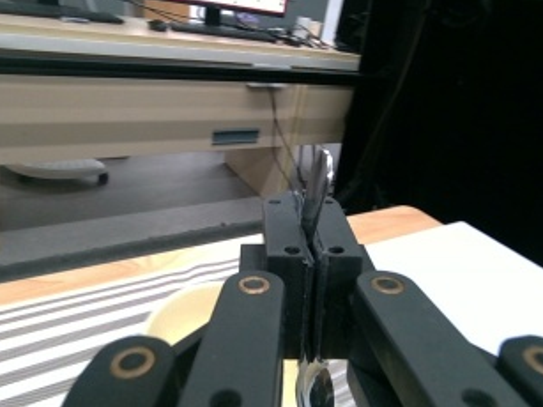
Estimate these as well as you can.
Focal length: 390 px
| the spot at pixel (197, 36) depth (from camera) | 137.8 centimetres |
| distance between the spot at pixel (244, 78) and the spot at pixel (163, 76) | 23.6 centimetres |
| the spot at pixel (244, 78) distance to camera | 108.7 centimetres |
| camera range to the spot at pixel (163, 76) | 96.2 centimetres |
